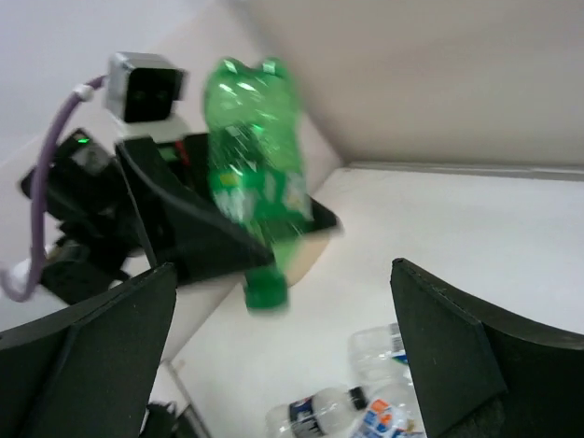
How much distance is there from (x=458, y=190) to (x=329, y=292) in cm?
32.9

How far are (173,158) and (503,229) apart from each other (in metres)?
0.559

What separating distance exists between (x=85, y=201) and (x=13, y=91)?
590 mm

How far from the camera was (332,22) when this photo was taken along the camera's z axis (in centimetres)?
76.1

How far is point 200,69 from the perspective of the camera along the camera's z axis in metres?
0.879

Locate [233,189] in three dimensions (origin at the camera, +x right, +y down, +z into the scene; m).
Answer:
(-0.034, -0.017, 0.216)

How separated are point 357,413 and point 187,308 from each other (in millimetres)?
530

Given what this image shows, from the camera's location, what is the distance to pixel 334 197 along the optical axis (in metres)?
0.981

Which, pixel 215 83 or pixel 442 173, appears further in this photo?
pixel 442 173

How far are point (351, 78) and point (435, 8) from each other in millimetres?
278

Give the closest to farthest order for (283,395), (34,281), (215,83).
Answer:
(215,83) → (34,281) → (283,395)

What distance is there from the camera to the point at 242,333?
0.811m

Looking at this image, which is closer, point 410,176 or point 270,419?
point 270,419

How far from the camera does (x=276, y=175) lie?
0.222 m

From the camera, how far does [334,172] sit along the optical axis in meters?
1.082

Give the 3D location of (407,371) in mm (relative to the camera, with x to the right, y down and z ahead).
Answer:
(165, 218, 522)

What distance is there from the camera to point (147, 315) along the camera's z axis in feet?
0.394

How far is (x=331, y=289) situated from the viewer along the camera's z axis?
0.743 metres

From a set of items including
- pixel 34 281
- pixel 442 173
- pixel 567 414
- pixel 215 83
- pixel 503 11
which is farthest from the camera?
pixel 442 173

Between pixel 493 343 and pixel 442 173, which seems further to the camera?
pixel 442 173

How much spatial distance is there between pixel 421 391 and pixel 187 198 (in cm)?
16.3

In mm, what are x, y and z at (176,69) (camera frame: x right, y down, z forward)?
(-85, -110, 270)

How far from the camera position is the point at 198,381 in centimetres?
78.4
